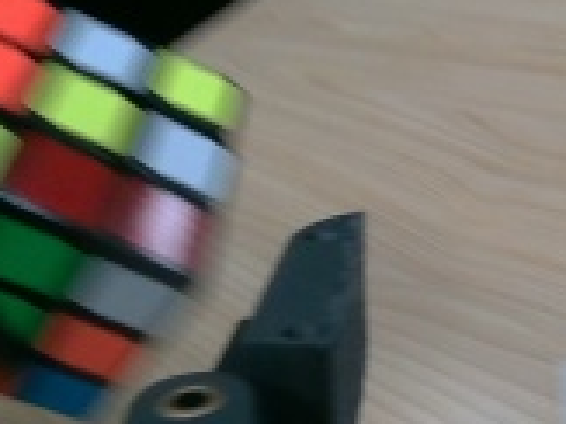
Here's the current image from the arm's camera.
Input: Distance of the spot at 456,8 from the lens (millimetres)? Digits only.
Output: 444
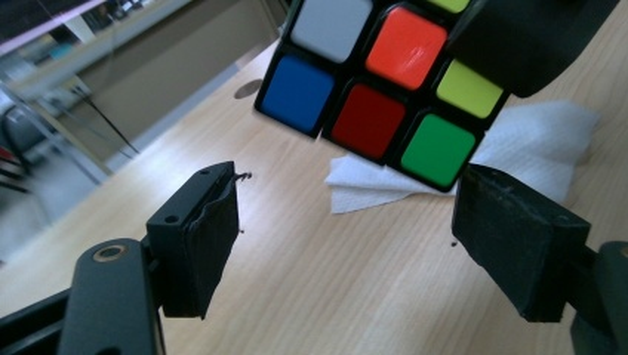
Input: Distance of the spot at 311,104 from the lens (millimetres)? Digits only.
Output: 105
